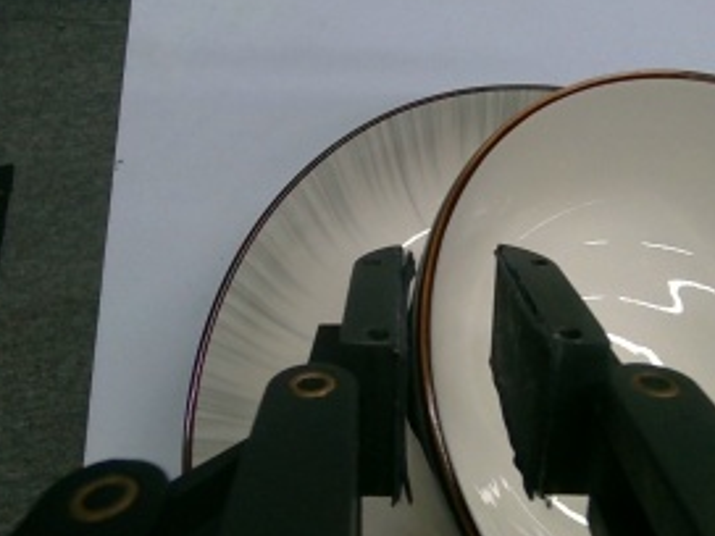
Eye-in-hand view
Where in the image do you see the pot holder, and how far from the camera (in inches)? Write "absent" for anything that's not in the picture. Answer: absent
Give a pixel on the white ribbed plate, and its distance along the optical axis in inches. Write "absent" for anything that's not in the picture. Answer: (295,274), 6 inches
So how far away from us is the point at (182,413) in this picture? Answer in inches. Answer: 6 inches
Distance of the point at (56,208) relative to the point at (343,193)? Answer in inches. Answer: 34 inches
